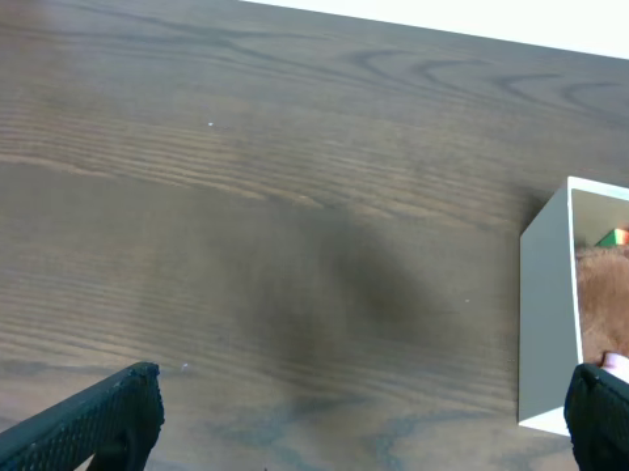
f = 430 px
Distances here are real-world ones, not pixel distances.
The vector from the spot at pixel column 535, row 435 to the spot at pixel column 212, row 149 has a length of 16.5 inches.
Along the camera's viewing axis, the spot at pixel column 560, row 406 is 10.6 inches out.
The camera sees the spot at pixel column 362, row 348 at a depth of 14.4 inches.
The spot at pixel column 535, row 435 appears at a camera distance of 12.9 inches.
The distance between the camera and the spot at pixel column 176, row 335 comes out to 14.7 inches.
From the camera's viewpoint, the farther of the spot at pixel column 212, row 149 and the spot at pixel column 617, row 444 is the spot at pixel column 212, row 149.
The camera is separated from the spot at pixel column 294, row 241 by 16.6 inches.
